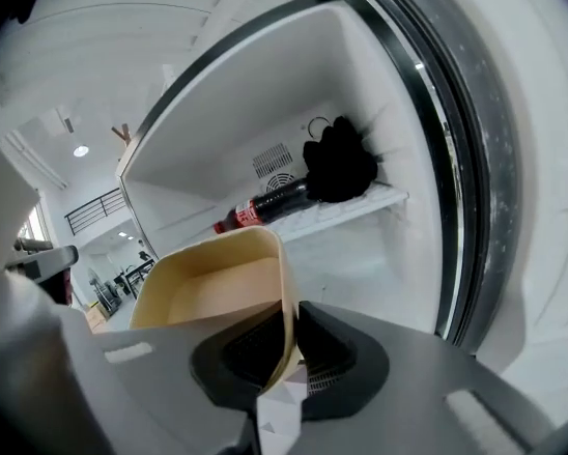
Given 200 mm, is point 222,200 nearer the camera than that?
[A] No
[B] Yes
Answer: [A] No
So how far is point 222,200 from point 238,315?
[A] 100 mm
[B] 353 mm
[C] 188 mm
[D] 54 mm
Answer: [B] 353 mm
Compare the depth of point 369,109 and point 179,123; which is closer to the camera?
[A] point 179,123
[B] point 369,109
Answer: [B] point 369,109
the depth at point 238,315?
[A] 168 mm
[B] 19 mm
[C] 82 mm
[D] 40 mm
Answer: [C] 82 mm
